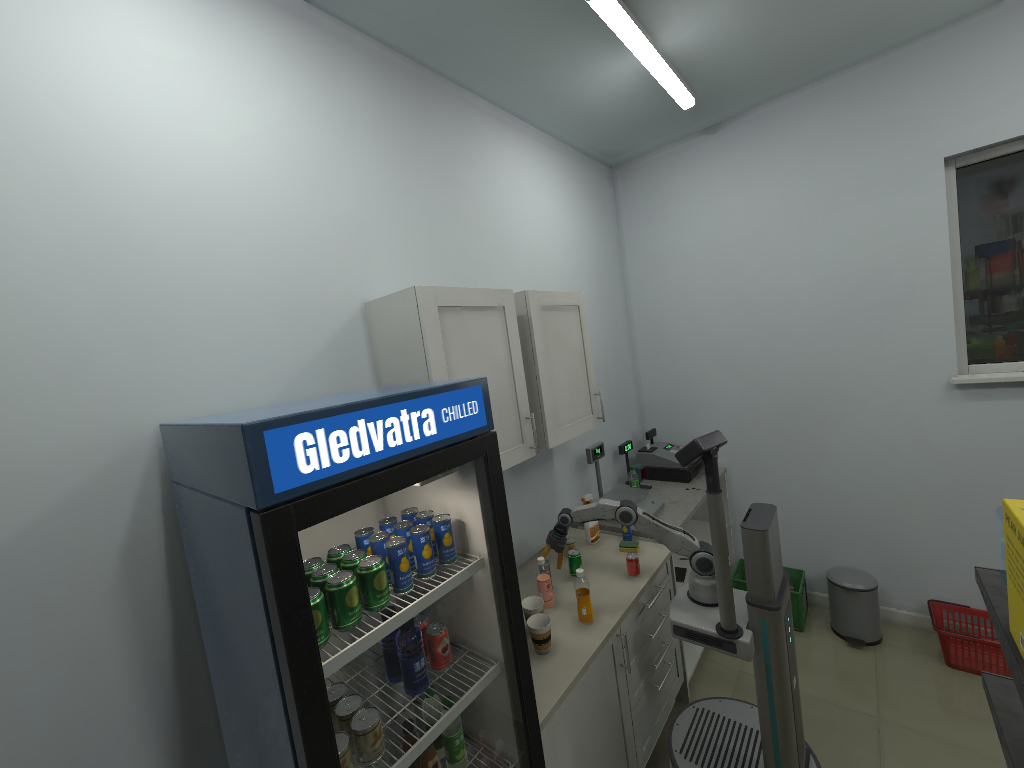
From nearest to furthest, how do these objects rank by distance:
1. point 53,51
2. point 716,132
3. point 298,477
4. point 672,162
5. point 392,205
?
1. point 298,477
2. point 53,51
3. point 392,205
4. point 716,132
5. point 672,162

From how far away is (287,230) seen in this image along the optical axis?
139.3 cm

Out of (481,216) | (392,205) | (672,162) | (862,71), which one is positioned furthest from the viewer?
(672,162)

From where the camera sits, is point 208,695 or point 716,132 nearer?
point 208,695

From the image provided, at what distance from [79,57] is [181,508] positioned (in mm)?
1148

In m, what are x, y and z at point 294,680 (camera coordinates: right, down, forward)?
(-0.375, 0.511, 0.721)

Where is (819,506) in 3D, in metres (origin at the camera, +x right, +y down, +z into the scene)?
(2.040, 0.813, 2.775)

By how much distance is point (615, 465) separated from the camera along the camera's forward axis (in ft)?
10.10

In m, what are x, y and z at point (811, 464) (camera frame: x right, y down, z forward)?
(1.983, 0.533, 2.769)

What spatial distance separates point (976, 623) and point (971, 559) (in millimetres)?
380

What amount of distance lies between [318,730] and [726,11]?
279.9 centimetres

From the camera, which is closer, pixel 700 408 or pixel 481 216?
pixel 481 216

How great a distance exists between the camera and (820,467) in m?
2.74

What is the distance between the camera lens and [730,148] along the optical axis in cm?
279.8

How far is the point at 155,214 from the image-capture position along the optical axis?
1.13 meters

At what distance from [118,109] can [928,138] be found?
3.48 metres

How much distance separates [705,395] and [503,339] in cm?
207.2

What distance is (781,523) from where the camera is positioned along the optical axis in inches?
115.42

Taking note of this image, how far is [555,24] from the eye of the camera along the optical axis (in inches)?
69.29

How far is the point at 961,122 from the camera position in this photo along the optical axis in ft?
7.04

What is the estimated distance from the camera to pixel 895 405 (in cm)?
246.4

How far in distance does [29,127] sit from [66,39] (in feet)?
0.84

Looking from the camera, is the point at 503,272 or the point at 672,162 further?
the point at 672,162
